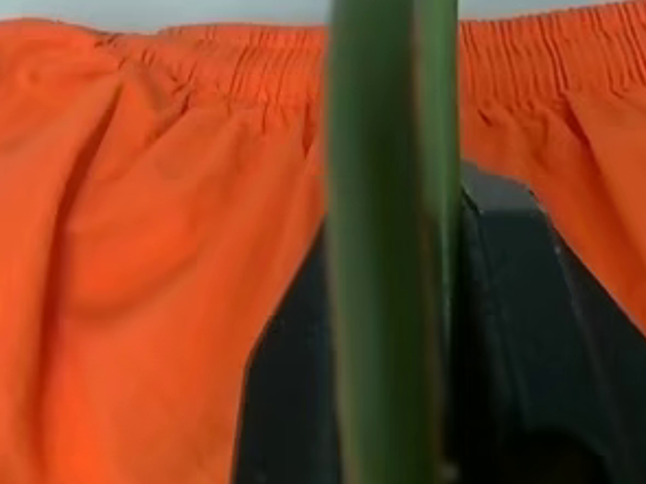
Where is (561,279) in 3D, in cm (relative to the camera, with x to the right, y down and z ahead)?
(2.0, 0.3, 7.3)

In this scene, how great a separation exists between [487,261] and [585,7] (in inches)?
7.09

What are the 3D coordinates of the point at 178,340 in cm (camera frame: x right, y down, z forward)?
(-3.5, 2.3, 20.9)

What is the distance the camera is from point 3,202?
22.8cm

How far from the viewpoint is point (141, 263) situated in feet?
0.715

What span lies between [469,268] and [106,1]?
0.761 ft

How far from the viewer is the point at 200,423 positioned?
20.4 cm

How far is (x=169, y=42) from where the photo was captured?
0.249m

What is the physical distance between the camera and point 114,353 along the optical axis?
211 millimetres

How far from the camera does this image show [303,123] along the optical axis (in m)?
0.229

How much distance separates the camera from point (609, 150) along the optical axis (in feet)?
0.686

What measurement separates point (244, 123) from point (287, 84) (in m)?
0.017

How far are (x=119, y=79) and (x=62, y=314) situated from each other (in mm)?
66

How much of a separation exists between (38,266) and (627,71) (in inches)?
6.27

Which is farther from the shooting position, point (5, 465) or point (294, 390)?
point (5, 465)

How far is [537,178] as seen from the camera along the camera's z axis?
0.215m

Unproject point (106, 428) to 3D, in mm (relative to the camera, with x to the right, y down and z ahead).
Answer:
(-51, 43, 208)

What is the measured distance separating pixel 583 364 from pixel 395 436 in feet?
0.051

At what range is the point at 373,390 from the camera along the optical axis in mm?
70
